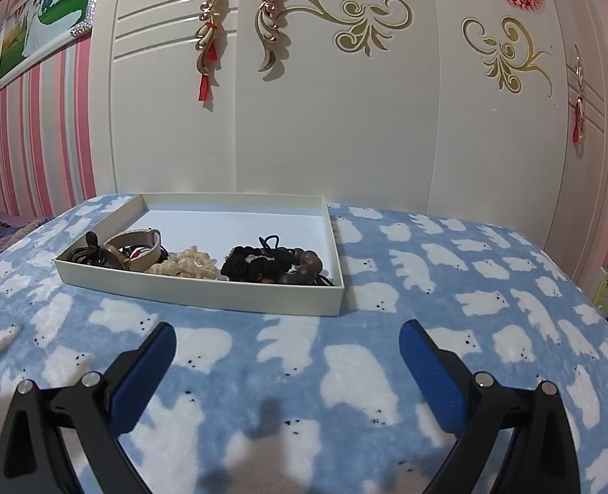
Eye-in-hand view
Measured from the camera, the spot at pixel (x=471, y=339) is 8.3in away.
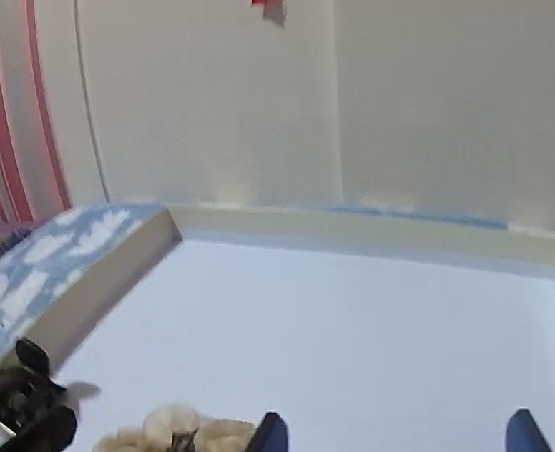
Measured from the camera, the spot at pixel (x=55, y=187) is 59.1in away.
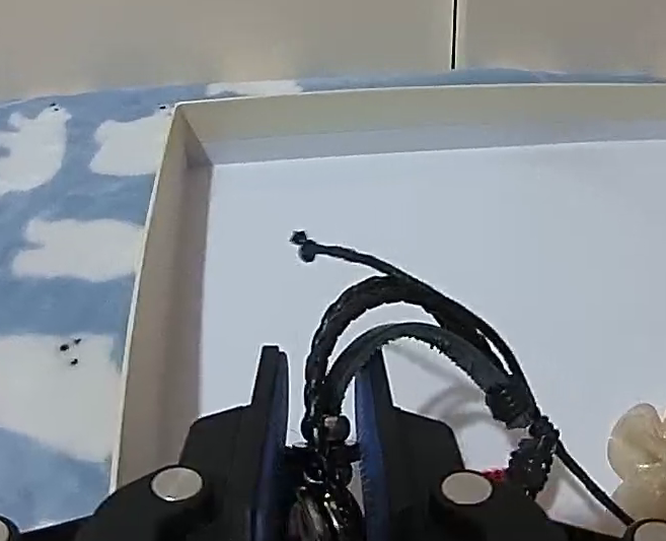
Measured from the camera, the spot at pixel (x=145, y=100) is 13.4in away.
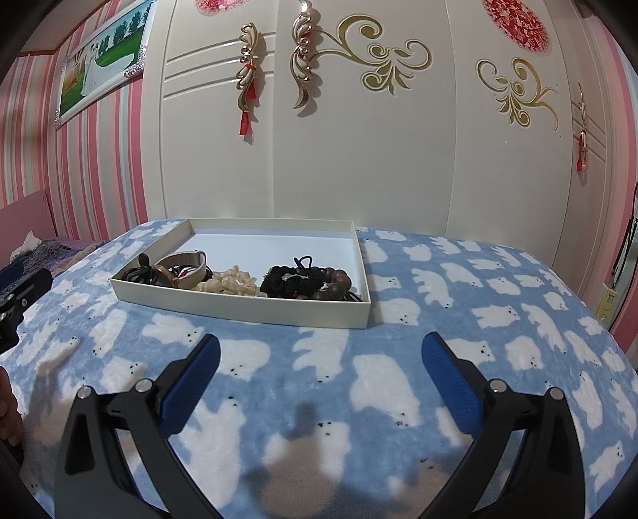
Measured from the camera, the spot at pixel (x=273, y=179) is 19.7in away.
